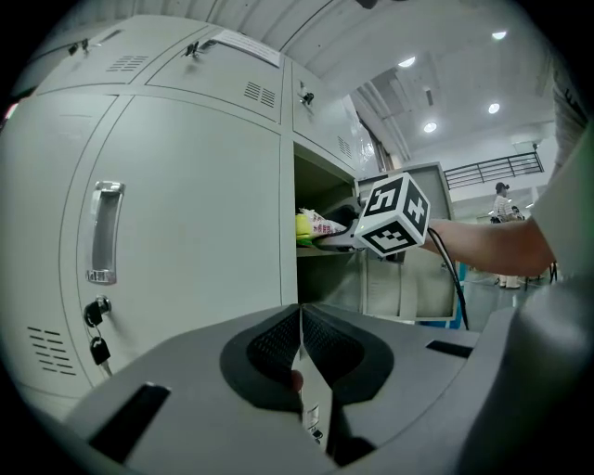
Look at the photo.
> Of the two, point (332,232) and point (390,216), which is closest to the camera?
point (390,216)
> which one closer to camera, point (423,241) or point (308,241)?
point (423,241)
> What is the distance between the bag at (313,225) and point (390,238), measured point to point? In centimetres, please.
12.1 centimetres
> Compute the depth of the bag at (313,225) in camera coordinates. In centimetres, please.
23.4 centimetres
> For point (364,335) and point (390,238), whose distance to the camera is larger?
point (390,238)
